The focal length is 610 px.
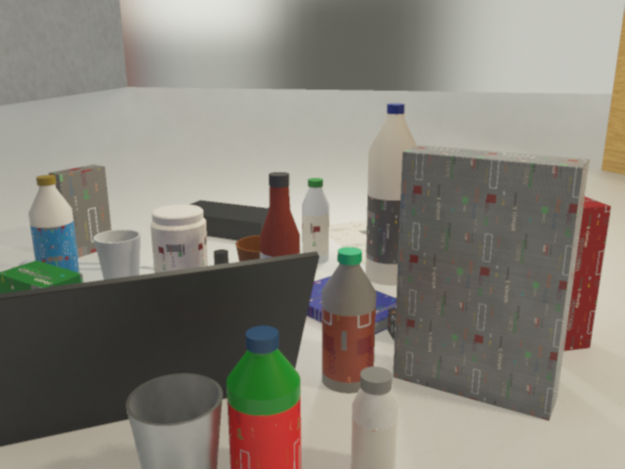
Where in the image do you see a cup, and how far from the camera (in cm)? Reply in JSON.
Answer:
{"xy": [118, 253], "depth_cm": 100.3}

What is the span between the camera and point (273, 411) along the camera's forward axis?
54.8 centimetres

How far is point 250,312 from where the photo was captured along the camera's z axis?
2.148 feet

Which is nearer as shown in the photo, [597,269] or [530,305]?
[530,305]

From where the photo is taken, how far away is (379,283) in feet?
3.576

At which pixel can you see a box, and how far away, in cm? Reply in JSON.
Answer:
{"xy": [86, 203], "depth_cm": 121.9}

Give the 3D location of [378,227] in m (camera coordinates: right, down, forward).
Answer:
(0.114, -0.013, 1.061)

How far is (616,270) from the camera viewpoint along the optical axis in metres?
1.156

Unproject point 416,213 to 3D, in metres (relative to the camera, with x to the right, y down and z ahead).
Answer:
(0.121, -0.024, 0.712)

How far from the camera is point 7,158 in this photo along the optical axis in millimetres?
2257

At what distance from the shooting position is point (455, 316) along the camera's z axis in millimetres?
722

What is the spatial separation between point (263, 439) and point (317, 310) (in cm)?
39.8

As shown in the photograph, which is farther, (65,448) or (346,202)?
(346,202)

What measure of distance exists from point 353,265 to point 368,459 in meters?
0.226

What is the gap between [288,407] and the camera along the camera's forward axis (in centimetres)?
55.5

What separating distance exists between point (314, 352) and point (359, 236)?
533mm

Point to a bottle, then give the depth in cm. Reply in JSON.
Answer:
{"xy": [347, 323], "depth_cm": 72.5}

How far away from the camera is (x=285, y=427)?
1.833ft

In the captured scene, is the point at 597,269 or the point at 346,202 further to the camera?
the point at 346,202

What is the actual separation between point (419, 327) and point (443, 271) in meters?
0.083
